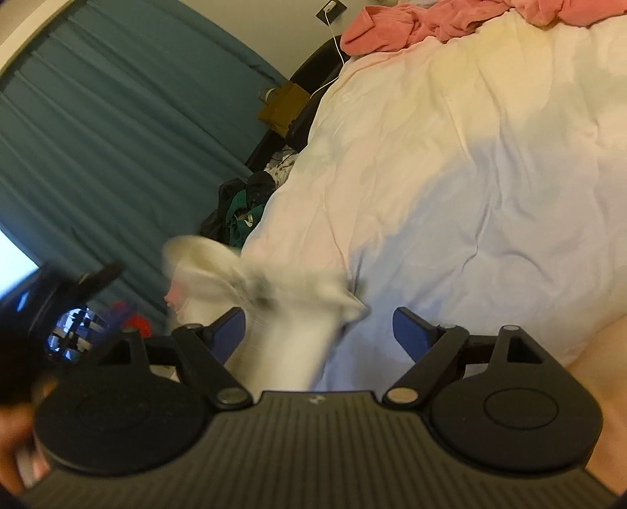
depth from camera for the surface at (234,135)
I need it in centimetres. About 165.4 cm.
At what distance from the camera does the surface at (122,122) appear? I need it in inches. About 51.1 in.
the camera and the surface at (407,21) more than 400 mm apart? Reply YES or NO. YES.
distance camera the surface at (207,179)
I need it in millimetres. About 1584 mm.
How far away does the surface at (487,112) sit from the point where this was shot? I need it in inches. About 11.1 in.
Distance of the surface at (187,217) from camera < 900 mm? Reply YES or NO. NO.
